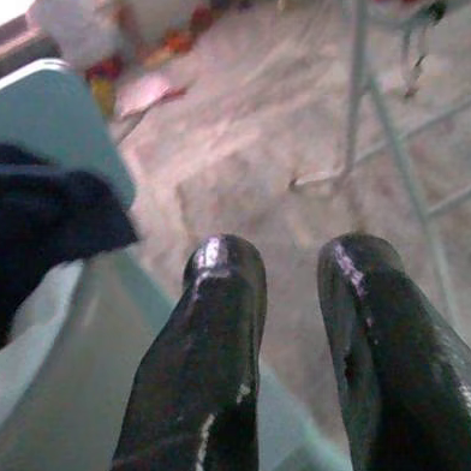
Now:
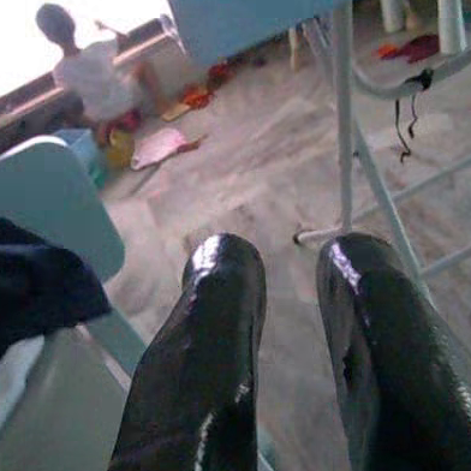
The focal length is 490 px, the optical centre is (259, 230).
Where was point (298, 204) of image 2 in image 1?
[294, 151]
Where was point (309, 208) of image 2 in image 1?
[306, 154]
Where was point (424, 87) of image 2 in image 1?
[435, 20]
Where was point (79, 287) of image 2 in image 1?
[111, 212]
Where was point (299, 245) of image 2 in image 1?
[296, 193]
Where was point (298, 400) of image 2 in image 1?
[303, 341]
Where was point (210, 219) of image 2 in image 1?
[202, 167]
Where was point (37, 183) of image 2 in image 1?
[42, 113]
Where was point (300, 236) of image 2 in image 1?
[297, 182]
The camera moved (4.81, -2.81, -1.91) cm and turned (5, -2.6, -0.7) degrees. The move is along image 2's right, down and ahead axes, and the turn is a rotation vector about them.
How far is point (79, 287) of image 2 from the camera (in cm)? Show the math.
In image 1: (111, 212)
Lens distortion: small
With the camera's turn undone = (111, 212) rotated by (-5, 2.6, 0.7) degrees = (135, 253)
Parallax in x = 135 - 79 = 56 px
Pixels from centre = 135 - 259 = -124 px
Depth = (focal length * move right - pixels from centre * move ahead) / parallax = (490 * 4.81 - (-124) * (-1.91)) / 56 = (2356.9 - 236.84) / 56 = 2120.06 / 56 = 37.9 cm
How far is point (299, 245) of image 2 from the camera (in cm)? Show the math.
In image 1: (296, 193)
Lens distortion: small
With the camera's turn undone = (296, 193) rotated by (-5, 2.6, 0.7) degrees = (319, 236)
Parallax in x = 319 - 299 = 20 px
Pixels from centre = 319 - 259 = 60 px
Depth = (focal length * move right - pixels from centre * move ahead) / parallax = (490 * 4.81 - 60 * (-1.91)) / 20 = (2356.9 - (-114.6)) / 20 = 2471.5 / 20 = 123.6 cm
